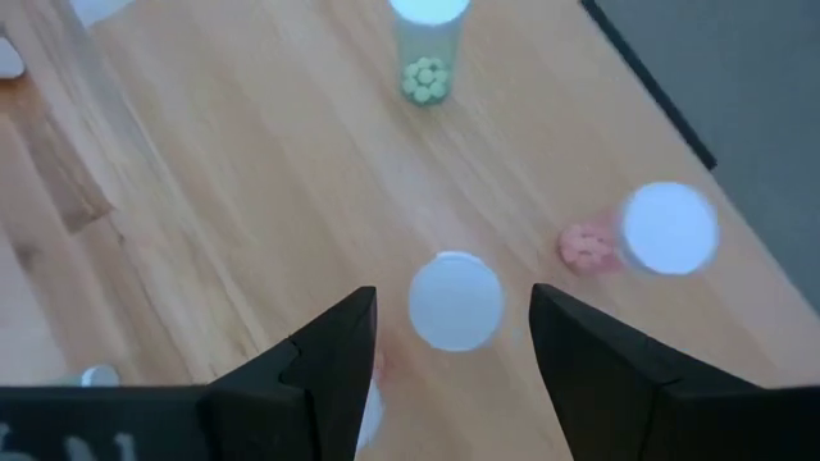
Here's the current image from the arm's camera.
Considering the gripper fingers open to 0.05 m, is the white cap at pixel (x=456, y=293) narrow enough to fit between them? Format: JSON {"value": true}
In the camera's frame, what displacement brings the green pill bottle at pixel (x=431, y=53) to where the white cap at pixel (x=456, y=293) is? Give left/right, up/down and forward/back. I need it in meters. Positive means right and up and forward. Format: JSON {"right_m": 0.006, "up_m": -0.079, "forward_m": -0.033}
